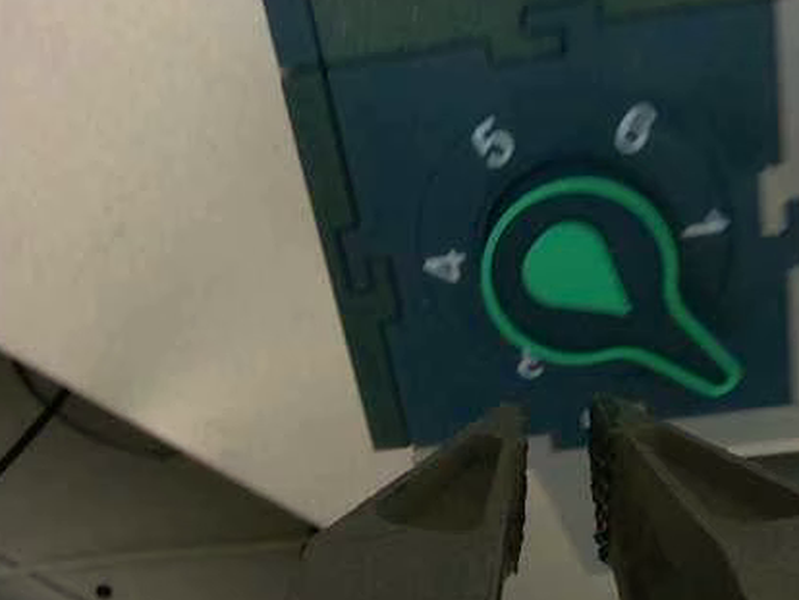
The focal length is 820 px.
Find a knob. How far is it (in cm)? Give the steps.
Pixel: (574, 286)
Opposite edges: (602, 363), (637, 191)
Span in the image = sqrt((637 - 602)^2 + (363 - 191)^2) = 176 px
Physical span: about 4.0 cm
Depth = focal length * physical span / span in the image = 820 * 4.0 / 176 = 18.6 cm
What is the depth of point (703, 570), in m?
0.083
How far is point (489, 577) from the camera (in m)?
0.077
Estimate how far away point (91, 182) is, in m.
0.289
